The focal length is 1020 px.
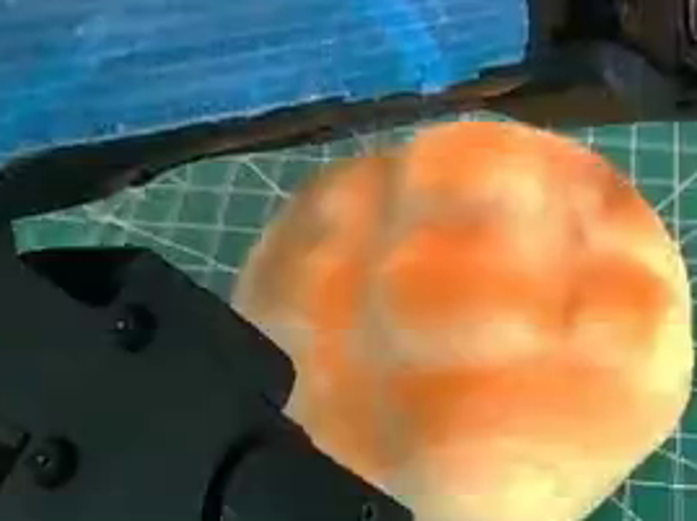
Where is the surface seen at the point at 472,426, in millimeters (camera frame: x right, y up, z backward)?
(18, -23, -143)

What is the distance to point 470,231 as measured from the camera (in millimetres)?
154

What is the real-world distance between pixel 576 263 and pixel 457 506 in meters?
0.04

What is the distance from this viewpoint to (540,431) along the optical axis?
0.468 ft

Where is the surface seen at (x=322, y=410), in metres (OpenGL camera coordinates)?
(-0.003, -0.023, -0.156)

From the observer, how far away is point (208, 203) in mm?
221

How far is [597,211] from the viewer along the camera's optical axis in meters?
0.16

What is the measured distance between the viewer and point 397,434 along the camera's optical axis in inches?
5.85

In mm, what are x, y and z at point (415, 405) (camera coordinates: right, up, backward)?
(10, -21, -148)

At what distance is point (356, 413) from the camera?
15.3cm

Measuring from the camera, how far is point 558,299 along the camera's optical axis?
14.9 centimetres

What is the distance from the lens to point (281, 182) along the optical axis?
221 mm

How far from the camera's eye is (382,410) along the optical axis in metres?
0.15
